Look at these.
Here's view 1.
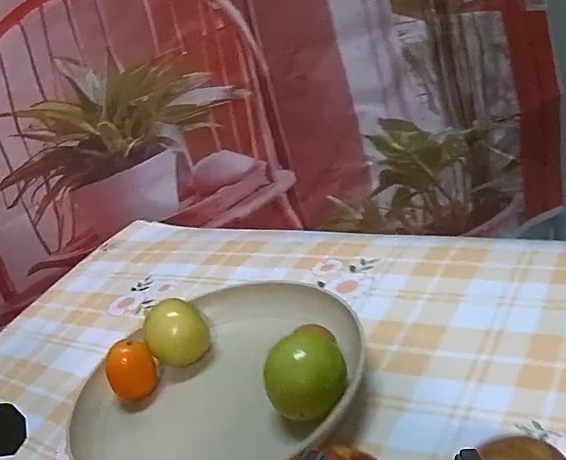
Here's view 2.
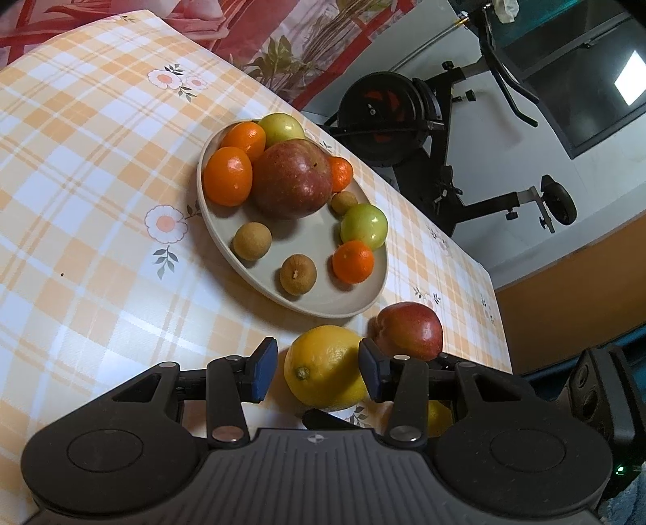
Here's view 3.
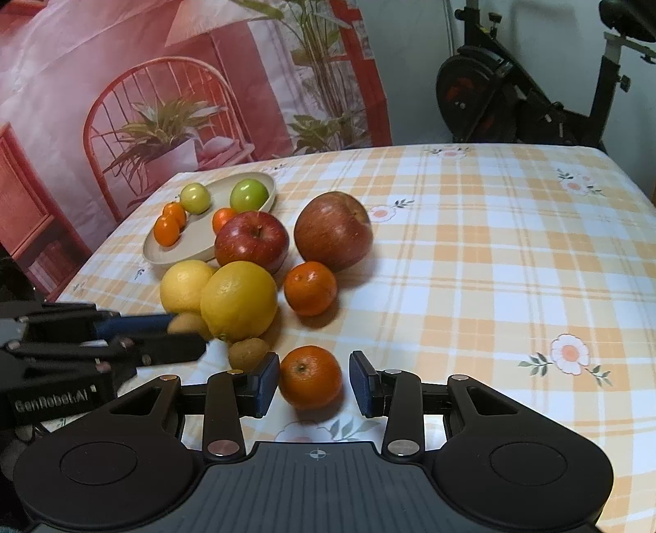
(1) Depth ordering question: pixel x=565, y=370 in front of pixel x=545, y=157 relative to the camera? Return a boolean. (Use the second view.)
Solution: True
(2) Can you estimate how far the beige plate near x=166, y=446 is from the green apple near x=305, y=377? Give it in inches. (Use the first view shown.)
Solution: 4.1 inches
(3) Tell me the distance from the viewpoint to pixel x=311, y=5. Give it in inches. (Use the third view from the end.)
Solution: 30.0 inches
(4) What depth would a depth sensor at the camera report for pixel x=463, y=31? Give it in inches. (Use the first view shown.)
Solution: 33.5 inches
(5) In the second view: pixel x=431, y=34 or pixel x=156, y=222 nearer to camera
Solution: Pixel x=156, y=222
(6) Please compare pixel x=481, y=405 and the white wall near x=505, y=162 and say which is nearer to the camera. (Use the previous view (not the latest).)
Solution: Pixel x=481, y=405
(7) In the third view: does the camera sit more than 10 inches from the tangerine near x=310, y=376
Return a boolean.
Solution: False
